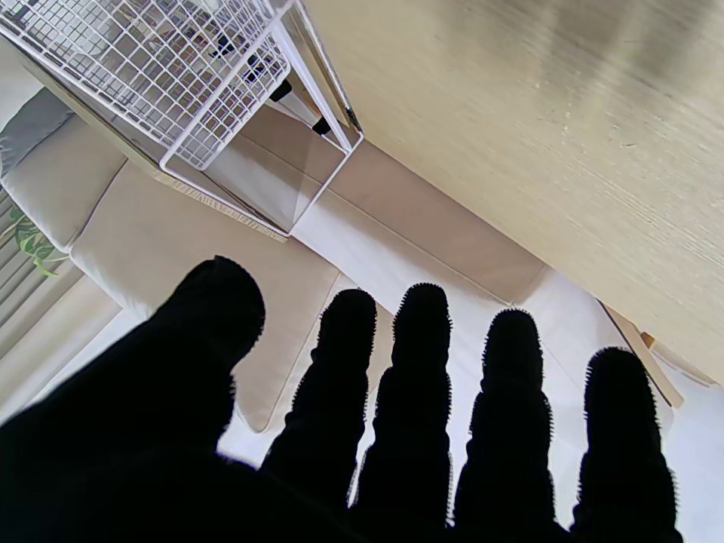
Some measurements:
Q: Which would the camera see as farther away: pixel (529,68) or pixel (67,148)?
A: Pixel (67,148).
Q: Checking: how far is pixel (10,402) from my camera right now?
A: Roughly 557 mm.
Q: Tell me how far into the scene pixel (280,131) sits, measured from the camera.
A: Roughly 607 mm.
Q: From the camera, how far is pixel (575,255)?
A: Roughly 341 mm.
